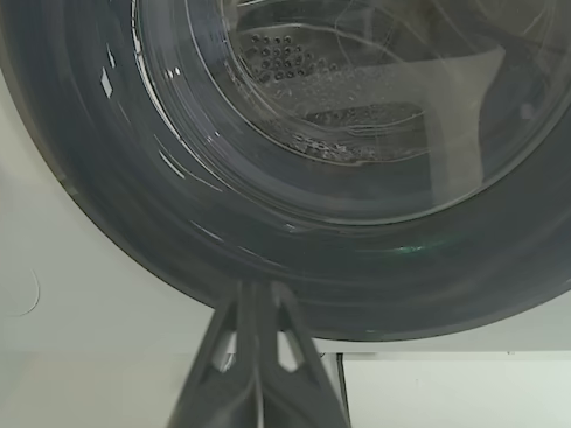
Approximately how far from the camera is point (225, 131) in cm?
46.1

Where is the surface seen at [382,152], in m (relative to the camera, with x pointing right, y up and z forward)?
(0.075, 0.047, 0.451)

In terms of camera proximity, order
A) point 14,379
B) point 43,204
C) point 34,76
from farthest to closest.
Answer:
1. point 14,379
2. point 43,204
3. point 34,76

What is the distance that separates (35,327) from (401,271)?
365 millimetres

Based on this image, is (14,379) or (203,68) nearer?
(203,68)

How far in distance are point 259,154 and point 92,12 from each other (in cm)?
16.6

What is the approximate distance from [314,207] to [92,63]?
0.199 meters

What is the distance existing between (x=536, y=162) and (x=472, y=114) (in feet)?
0.182

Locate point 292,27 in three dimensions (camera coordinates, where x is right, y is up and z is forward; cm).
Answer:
(0.5, 13.8, 43.0)

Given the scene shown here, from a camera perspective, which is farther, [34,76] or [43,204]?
[43,204]

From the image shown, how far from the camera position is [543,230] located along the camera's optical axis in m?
0.412

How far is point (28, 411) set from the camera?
73.0cm

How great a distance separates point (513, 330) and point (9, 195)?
0.437 metres

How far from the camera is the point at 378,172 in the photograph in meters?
0.454

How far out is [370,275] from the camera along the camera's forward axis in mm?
453

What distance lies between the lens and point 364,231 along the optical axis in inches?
17.70

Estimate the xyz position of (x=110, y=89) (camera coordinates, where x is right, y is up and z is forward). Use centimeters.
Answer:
(-12.4, 8.8, 40.0)

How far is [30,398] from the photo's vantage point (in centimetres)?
73.8

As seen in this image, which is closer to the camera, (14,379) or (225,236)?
(225,236)

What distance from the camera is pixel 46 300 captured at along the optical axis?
53.7cm

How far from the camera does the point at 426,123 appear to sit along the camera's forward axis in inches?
17.21

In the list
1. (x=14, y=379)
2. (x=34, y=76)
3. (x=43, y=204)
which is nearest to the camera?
(x=34, y=76)

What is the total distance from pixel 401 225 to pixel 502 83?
12.3cm
